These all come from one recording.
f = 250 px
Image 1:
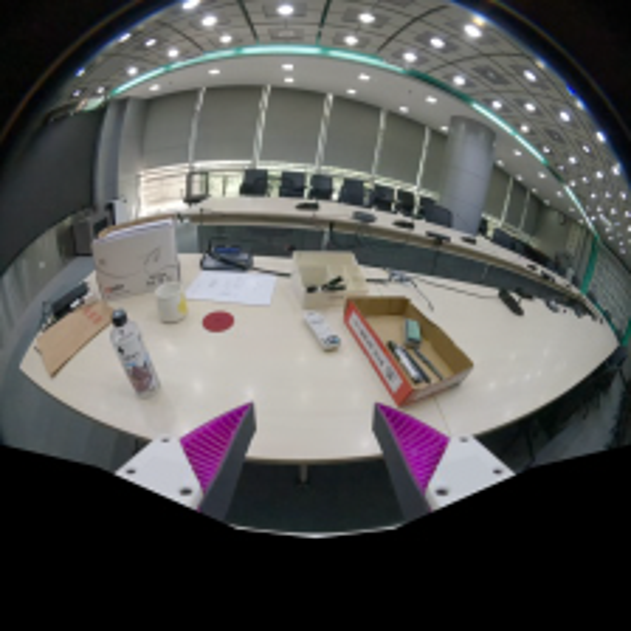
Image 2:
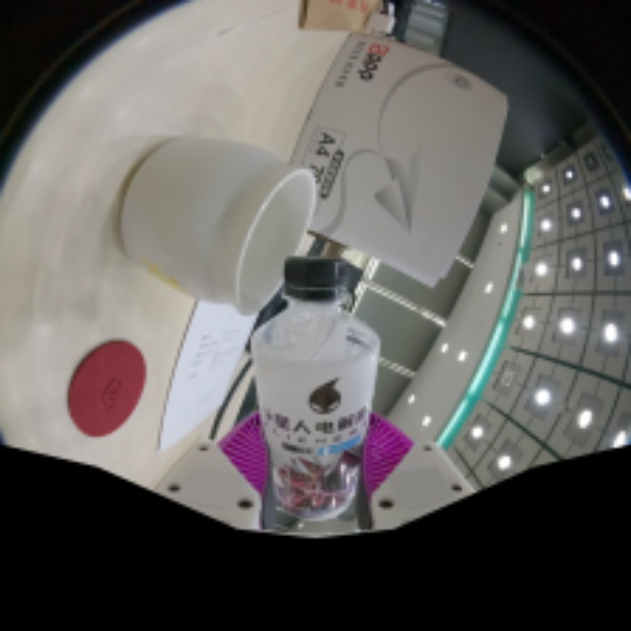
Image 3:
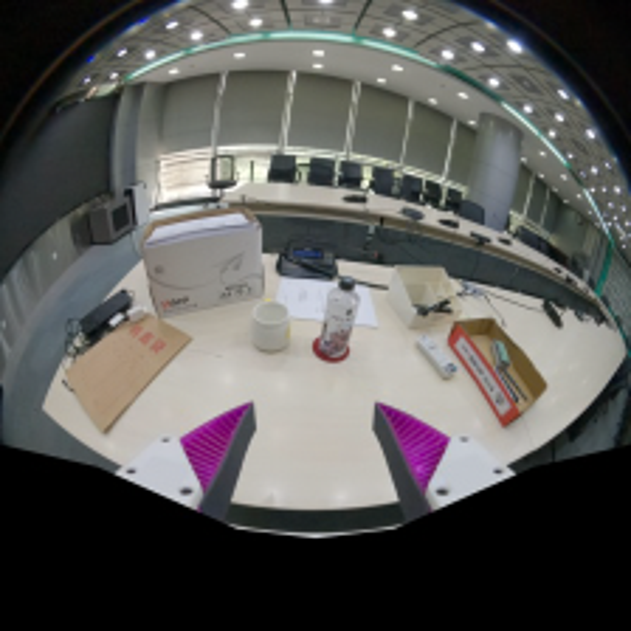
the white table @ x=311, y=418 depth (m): 0.44
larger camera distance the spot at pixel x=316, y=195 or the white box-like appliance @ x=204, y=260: spot at pixel x=316, y=195
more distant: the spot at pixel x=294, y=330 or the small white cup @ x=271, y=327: spot at pixel x=294, y=330
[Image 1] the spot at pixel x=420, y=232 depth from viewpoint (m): 2.14
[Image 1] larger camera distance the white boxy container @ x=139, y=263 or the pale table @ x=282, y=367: white boxy container
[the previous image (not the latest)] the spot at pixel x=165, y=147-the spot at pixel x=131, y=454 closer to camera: spot at pixel x=165, y=147
